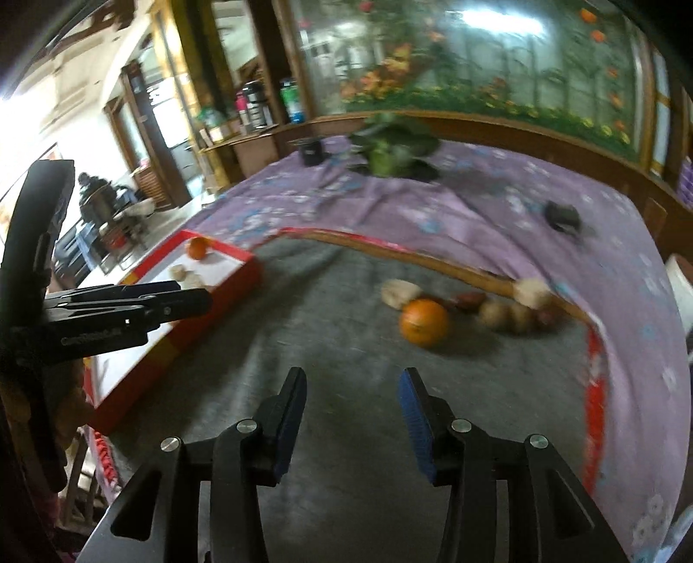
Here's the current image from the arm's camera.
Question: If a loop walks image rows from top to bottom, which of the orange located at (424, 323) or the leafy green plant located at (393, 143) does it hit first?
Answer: the leafy green plant

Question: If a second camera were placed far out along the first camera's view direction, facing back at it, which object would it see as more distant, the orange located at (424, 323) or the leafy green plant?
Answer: the orange

